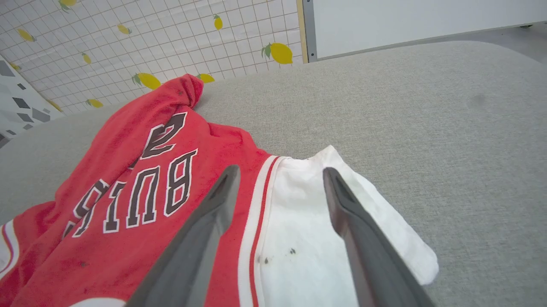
How much more distant from the viewpoint is the spot at (406, 149) than the sleeve at pixel (308, 222)?
3.2 cm
Relative to the camera, is the white panel at pixel (406, 21) nearer than the spot at (469, 267)?
No
How much farther off is the spot at (345, 28) than the spot at (267, 79)?
57.2 cm
